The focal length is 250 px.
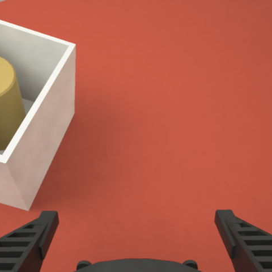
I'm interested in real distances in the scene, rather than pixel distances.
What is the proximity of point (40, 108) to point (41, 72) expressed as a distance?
0.070 metres

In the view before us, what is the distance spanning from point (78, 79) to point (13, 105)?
0.103 metres

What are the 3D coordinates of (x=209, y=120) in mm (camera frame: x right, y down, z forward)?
(81, -17, 276)

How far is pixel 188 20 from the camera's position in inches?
14.83

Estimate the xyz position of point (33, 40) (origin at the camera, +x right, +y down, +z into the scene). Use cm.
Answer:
(-7.3, -6.8, 17.7)

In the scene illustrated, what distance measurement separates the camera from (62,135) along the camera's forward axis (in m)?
0.221

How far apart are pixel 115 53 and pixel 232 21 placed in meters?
0.222

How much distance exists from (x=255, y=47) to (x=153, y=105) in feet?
0.713

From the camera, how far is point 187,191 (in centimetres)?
22.3

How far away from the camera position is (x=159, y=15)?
367mm

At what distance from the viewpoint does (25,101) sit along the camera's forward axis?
233mm

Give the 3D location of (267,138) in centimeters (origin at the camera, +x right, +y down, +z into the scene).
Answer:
(14.6, 0.3, 28.0)

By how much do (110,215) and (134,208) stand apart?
0.068 feet

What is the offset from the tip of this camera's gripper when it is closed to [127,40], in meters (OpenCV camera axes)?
(-0.011, -0.164, 0.184)

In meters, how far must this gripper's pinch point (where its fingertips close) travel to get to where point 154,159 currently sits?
0.102

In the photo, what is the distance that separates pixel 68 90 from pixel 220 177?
0.159 meters

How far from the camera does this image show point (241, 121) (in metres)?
0.286

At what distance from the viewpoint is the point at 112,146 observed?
9.12 inches

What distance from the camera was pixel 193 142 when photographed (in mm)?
254

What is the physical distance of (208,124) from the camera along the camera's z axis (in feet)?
0.893

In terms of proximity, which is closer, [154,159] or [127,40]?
[154,159]
